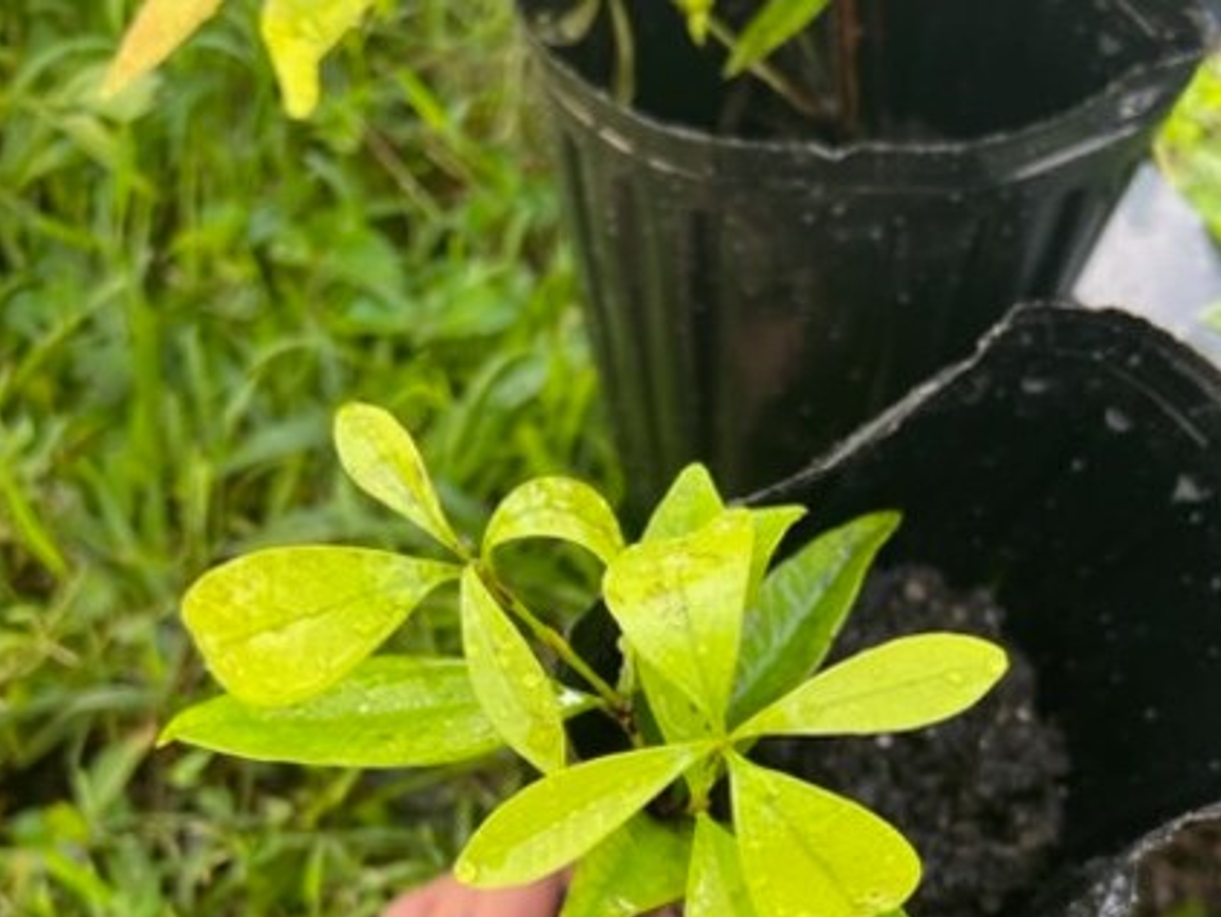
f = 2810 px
Input: If I drew a straight line from the tilted black plastic pot @ (1103,611) to the plant stem @ (559,646), how long would it be? [cm]
Output: 26.1
Input: If I drew a straight line from the green leaf @ (360,721) to the young seedling plant @ (661,707), how long would it be? [cm]
Output: 6.2
